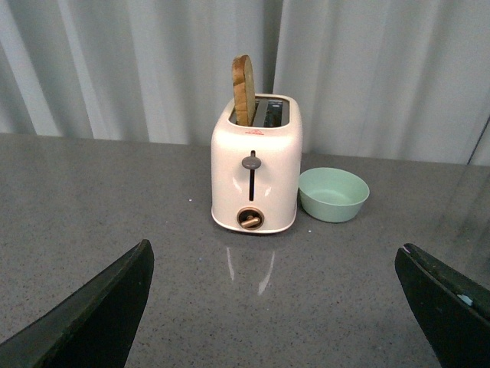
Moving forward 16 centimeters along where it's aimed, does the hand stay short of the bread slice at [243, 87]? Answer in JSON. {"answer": true}
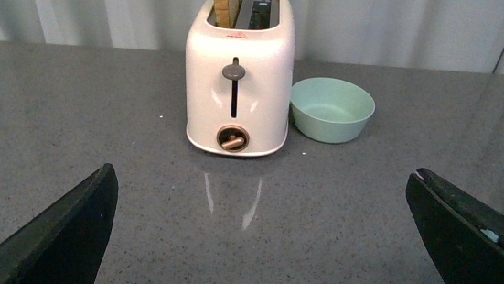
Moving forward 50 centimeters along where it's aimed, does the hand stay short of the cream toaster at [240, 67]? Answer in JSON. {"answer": false}
